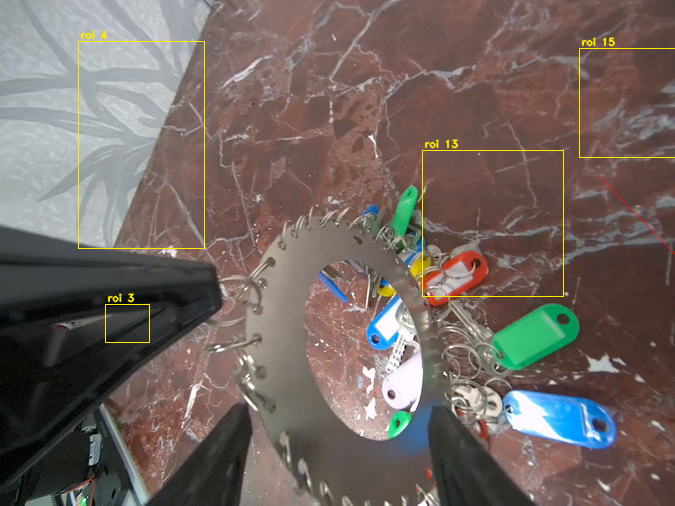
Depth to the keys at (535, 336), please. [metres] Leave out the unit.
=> 0.166
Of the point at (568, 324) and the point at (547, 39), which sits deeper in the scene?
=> point at (547, 39)
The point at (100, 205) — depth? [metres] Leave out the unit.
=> 0.591
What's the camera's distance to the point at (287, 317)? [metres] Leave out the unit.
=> 0.117
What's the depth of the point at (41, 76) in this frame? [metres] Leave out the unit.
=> 0.485
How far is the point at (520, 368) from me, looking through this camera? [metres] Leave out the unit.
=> 0.170
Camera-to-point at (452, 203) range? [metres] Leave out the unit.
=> 0.220
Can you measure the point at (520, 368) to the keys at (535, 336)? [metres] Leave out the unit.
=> 0.020
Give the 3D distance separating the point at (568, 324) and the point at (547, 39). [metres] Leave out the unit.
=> 0.193
